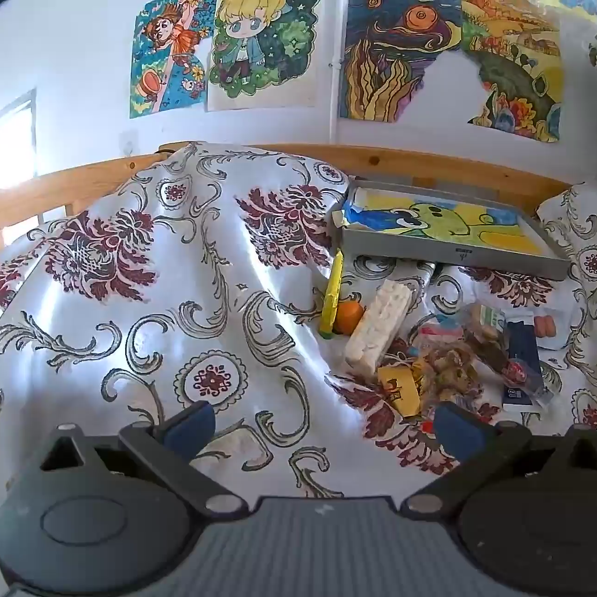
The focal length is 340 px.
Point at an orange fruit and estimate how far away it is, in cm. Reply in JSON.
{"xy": [349, 317], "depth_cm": 37.3}
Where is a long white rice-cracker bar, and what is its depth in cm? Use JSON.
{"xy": [380, 326], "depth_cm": 34.8}
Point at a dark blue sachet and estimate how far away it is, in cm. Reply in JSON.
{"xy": [526, 356], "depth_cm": 32.2}
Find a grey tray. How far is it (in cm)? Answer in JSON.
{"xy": [456, 250], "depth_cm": 43.1}
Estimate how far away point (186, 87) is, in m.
0.645
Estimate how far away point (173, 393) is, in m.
0.259
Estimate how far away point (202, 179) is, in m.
0.445
